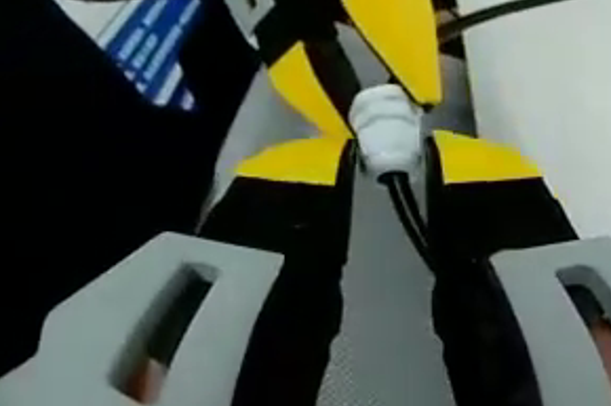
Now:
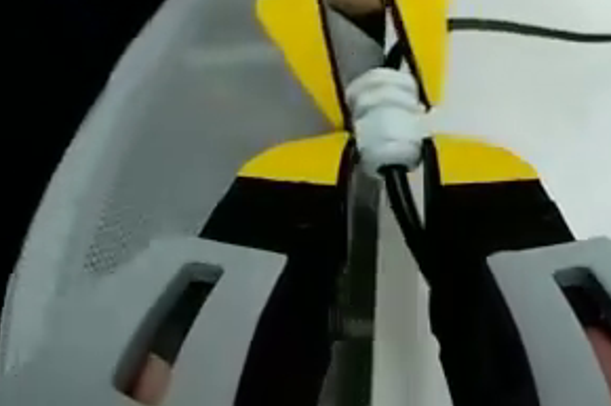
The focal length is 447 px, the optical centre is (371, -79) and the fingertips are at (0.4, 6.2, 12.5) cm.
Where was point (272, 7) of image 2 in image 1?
[280, 73]
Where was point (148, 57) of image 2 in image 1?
[242, 143]
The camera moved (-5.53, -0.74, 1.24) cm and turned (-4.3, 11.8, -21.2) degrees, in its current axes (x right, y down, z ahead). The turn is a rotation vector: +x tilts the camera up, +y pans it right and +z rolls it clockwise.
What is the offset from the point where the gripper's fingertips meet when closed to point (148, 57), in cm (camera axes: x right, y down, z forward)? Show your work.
Match in image 1: (242, 143)
Lens distortion: large, but it has little effect on this depth
Without the rotation = (242, 143) rotated by (4.3, -11.8, 21.2) degrees = (68, 41)
Parallax in x = 68 − 148 = -80 px
Pixels from centre = 68 − 371 = -303 px
Depth = (focal length × move right − pixels from centre × move ahead) ÷ parallax = (447 × (-5.53) − (-303) × 1.24) ÷ (-80) = (-2471.91 − (-375.72)) ÷ (-80) = -2096.19 ÷ (-80) = 26.2 cm
Right of the camera ≈ -14.9 cm
Down from the camera ≈ 9.1 cm
From the fingertips = (right, down, depth) − fingertips = (-14.9, 9.1, 26.2) − (0.4, 6.2, 12.5) = (-15.3, 2.9, 13.7) cm
Between the fingers? no
